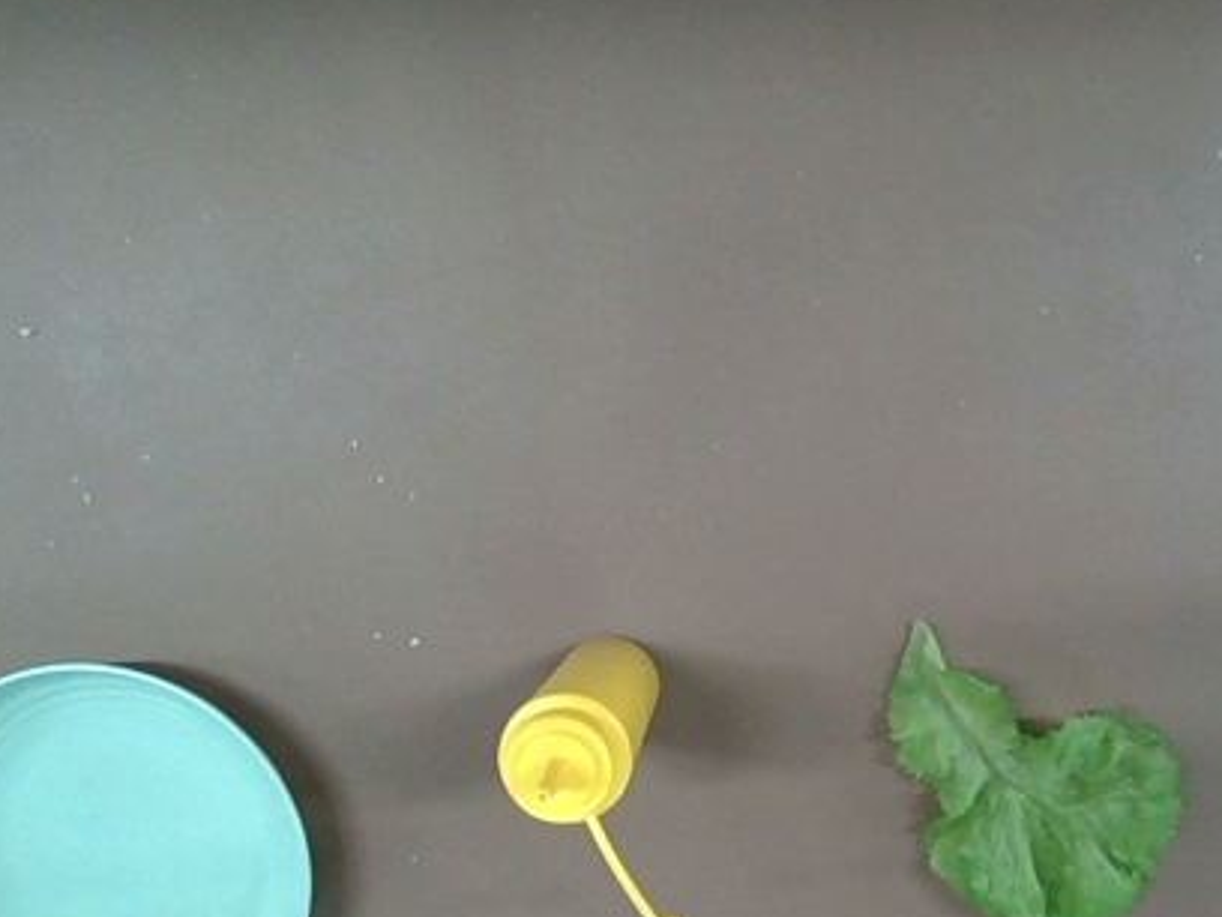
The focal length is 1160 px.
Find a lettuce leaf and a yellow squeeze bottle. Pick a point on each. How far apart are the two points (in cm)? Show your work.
Lettuce leaf: pixel (1052, 828), depth ≈ 55.1 cm
Yellow squeeze bottle: pixel (573, 738), depth ≈ 40.3 cm
Offset in the image plane ≈ 21.3 cm
Depth offset = 55.1 − 40.3 = 14.8 cm
Distance = √(offset in the image plane² + depth offset²) = √(21.3² + 14.8²) = 25.9 cm
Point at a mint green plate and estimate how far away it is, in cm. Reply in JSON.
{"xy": [94, 840], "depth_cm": 55.4}
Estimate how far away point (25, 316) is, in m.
0.521
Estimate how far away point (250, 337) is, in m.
0.523
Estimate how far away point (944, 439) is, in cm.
53.1
